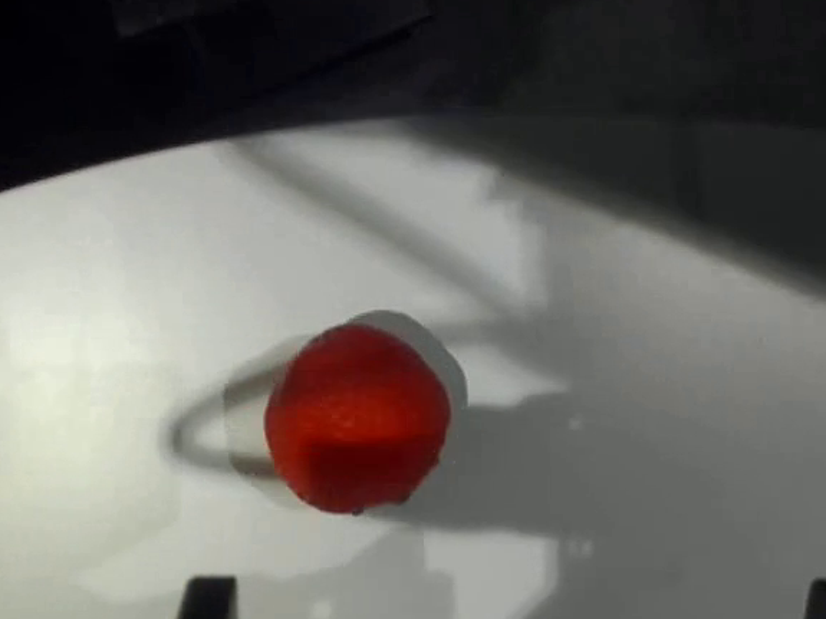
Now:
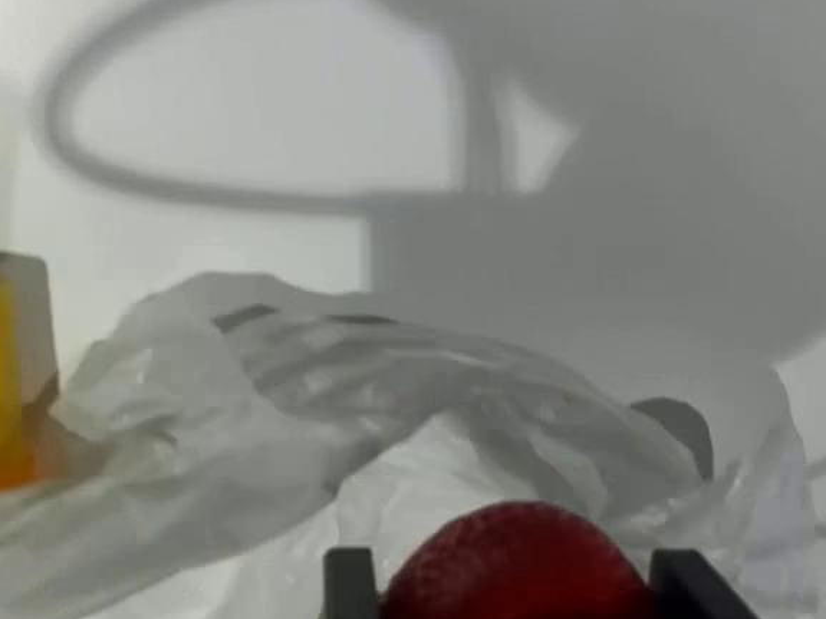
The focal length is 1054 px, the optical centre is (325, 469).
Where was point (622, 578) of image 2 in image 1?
moved
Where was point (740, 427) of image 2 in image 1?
out of view
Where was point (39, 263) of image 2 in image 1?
out of view
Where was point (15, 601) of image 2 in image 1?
out of view
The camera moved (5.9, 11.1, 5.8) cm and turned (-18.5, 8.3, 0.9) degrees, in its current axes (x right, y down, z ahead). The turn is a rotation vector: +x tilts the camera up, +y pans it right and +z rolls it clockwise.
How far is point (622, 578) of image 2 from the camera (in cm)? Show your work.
Match in image 1: it moved, so can't triangulate
Depth: about 15.1 cm
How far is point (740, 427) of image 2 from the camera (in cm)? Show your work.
Match in image 1: out of view, so can't triangulate
Depth: about 34.8 cm
